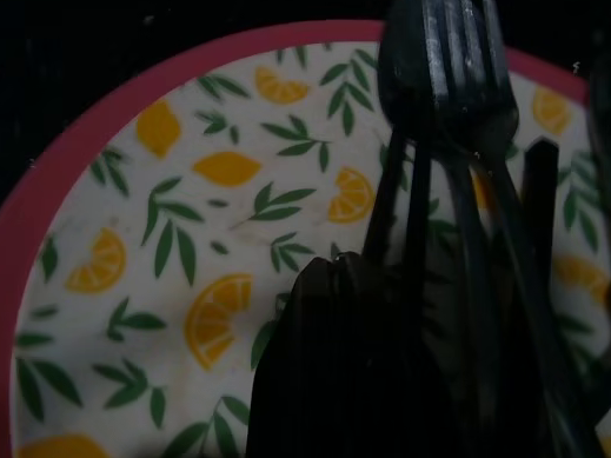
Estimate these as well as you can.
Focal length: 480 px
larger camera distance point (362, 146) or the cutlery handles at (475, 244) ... point (362, 146)
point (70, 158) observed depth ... 13.4 centimeters
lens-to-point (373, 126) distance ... 16.0 centimeters
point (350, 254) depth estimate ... 10.2 centimeters
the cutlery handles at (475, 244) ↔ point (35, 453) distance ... 10.9 centimeters
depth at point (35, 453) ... 10.1 centimeters
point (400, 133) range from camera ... 14.9 centimeters
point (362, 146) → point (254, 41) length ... 5.5 centimeters
